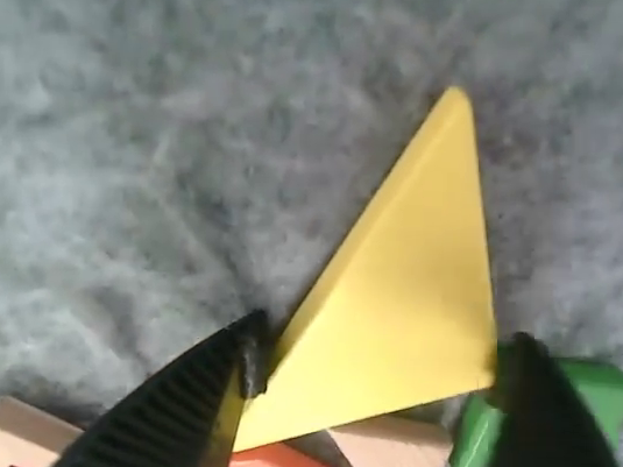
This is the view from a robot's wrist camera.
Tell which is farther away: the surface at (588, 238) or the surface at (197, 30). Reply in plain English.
The more distant is the surface at (588, 238).
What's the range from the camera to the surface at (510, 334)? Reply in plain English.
About 127 millimetres from the camera.
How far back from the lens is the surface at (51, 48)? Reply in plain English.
Maybe 86 millimetres.
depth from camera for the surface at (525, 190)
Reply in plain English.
107 millimetres.
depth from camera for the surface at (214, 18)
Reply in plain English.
The surface at (214, 18) sits about 86 millimetres away.
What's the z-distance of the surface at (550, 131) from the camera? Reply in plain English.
About 101 millimetres.
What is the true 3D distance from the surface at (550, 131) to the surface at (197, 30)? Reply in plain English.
Roughly 66 millimetres.
